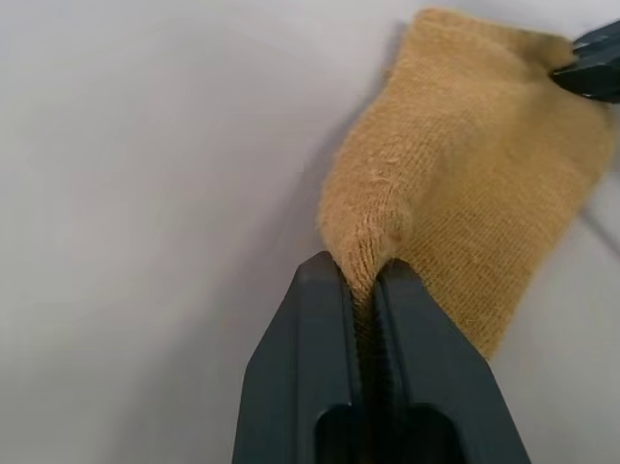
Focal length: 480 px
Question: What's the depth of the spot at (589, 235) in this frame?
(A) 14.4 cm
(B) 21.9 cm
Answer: (A) 14.4 cm

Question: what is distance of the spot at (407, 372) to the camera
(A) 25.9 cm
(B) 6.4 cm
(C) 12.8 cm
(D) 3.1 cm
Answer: (B) 6.4 cm

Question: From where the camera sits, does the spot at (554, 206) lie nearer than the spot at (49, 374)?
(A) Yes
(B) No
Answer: (B) No

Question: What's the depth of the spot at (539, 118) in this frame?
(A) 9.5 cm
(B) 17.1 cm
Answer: (B) 17.1 cm

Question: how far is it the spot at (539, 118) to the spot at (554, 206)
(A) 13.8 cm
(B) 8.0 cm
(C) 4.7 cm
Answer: (C) 4.7 cm

